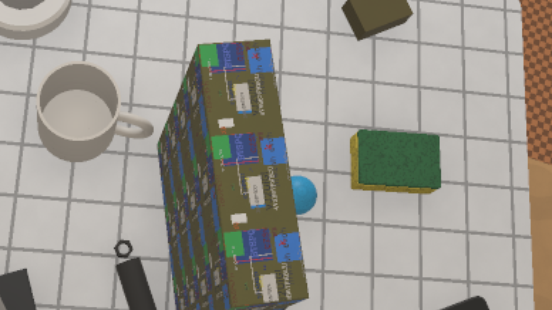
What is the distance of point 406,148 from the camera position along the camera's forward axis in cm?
104.8

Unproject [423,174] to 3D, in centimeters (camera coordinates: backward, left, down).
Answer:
(-104.5, -15.2, 2.0)

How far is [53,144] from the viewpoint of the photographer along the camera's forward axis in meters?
0.960

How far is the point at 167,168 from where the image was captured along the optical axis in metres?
0.965

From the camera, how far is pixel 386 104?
1092mm

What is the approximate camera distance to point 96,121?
3.332 feet

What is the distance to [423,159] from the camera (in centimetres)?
104.9

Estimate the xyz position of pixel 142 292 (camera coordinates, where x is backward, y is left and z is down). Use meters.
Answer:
(-0.965, 0.127, 0.131)

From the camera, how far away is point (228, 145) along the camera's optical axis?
0.721m

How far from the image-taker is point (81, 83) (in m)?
0.998

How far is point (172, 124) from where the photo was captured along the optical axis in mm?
900
